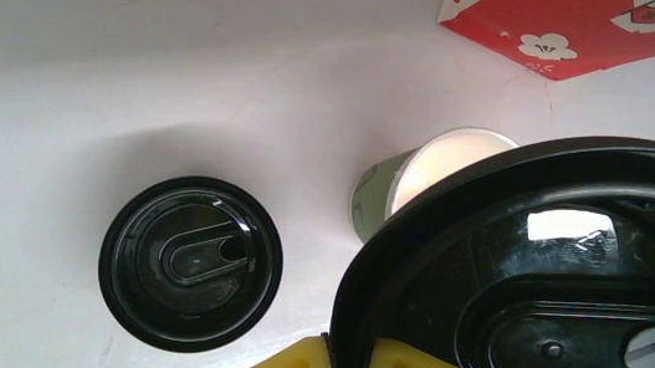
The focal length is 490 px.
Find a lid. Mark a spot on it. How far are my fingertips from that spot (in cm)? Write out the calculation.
Where the fingertips would meet: at (353, 365), depth ≈ 9.4 cm
Lid: at (190, 261), depth ≈ 26.3 cm
Ahead = object depth − fingertip depth = 26.3 − 9.4 = 16.9 cm
Right of the fingertips ≈ -8.5 cm
Down from the fingertips ≈ 0.7 cm
Total distance = √(ahead² + right² + down²) = √(16.9² + (-8.5)² + 0.7²) = 18.9 cm
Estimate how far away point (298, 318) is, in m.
0.321
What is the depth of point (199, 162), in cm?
30.3
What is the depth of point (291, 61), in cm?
31.9
